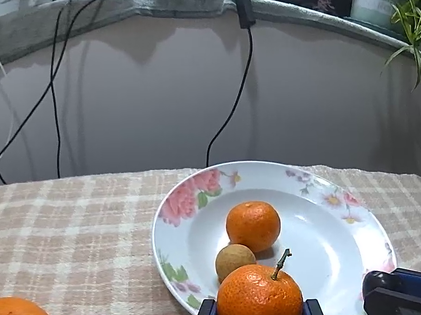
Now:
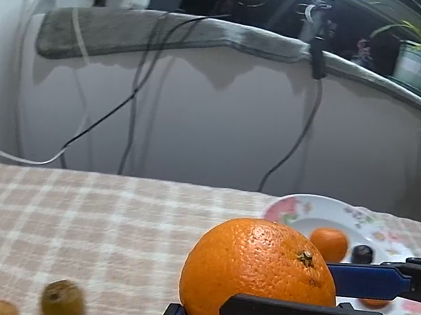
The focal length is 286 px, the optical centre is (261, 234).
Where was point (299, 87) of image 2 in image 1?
[231, 42]
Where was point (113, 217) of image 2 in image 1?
[22, 231]
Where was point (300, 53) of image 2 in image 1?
[223, 4]
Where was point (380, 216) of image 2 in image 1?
[345, 173]
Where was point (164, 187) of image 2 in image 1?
[79, 183]
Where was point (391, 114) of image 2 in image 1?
[348, 55]
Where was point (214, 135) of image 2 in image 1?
[147, 112]
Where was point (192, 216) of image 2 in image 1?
[103, 212]
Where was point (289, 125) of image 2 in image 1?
[227, 85]
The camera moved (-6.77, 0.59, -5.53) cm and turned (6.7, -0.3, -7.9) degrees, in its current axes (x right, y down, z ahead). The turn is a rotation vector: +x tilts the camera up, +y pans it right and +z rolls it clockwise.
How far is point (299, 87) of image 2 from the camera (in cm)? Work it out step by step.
Same point in image 1: (231, 42)
Lens distortion: too large to triangulate
Depth by eye ≈ 41.6 cm
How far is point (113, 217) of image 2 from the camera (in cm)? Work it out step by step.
Same point in image 1: (22, 231)
Lens distortion: too large to triangulate
Depth by eye ≈ 24.3 cm
